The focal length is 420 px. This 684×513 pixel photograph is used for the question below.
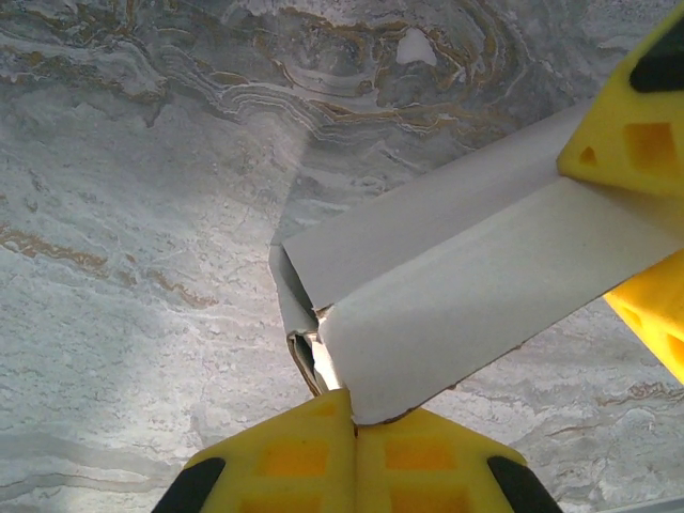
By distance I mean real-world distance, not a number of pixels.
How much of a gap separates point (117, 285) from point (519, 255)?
18.3 centimetres

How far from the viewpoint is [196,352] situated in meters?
0.212

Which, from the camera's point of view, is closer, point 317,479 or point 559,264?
point 317,479

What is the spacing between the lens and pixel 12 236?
0.187m

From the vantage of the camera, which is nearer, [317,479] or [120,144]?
[317,479]

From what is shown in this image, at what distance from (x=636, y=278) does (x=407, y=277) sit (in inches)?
2.23

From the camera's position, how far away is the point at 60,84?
7.16 inches

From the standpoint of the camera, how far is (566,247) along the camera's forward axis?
93 mm

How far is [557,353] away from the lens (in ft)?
0.849

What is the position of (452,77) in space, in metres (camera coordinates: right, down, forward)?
(0.055, -0.094, 0.218)

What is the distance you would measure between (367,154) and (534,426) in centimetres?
20.0

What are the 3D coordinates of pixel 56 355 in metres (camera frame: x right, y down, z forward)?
(-0.139, 0.047, 0.199)

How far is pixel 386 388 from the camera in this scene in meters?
0.083

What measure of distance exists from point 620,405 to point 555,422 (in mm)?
50

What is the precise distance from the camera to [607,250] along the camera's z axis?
0.091 metres

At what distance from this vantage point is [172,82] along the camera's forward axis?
0.627ft

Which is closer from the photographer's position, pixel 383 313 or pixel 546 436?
pixel 383 313

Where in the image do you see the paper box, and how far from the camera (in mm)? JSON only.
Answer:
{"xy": [470, 278], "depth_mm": 94}
